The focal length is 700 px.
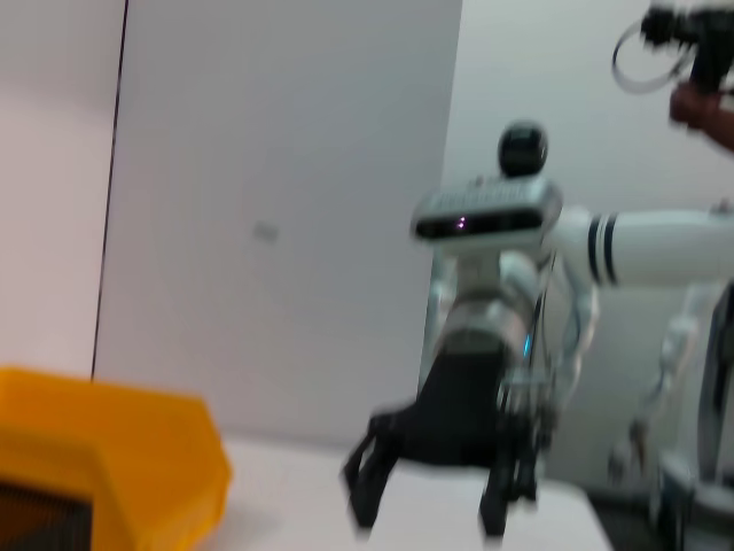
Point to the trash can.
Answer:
[116,471]

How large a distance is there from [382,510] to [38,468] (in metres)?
0.340

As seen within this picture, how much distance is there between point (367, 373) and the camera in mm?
830

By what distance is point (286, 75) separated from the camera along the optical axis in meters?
0.832

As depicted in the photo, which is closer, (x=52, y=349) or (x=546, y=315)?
(x=52, y=349)

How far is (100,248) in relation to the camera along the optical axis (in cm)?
85.7

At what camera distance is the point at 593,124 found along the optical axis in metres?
2.546

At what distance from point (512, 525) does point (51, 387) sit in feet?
1.430

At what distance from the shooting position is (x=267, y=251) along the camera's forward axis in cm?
83.8

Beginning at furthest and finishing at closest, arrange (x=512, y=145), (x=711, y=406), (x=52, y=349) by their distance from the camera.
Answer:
(x=711, y=406) > (x=512, y=145) > (x=52, y=349)

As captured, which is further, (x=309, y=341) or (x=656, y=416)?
(x=656, y=416)

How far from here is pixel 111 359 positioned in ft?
2.849

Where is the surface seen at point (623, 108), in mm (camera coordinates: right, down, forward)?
(946, -611, 2527)

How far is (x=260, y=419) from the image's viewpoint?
84.6 centimetres

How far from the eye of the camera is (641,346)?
2.625m

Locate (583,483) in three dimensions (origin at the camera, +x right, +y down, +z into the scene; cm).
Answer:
(85.3, 78.3, 268.8)

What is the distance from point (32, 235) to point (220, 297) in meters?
0.216

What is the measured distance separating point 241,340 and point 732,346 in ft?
6.658
